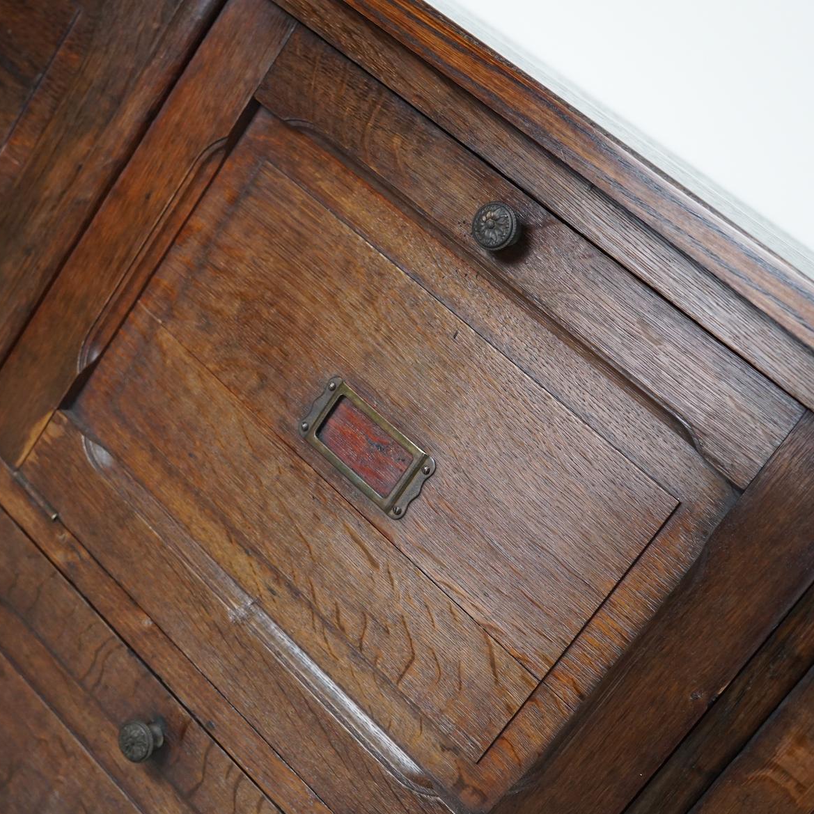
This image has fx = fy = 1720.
Prompt: How long is the brass label holder at pixel x=390, y=433, as best you can tell? Measure in centimeters. A rough figure will do.
Response: Tip to tip, the brass label holder at pixel x=390, y=433 measures about 7 centimeters.

Prompt: For this image, determine the depth of the brass label holder at pixel x=390, y=433. Measure in centimeters. A rough figure will do.
Response: In camera coordinates, the brass label holder at pixel x=390, y=433 has a depth of 83 centimeters.

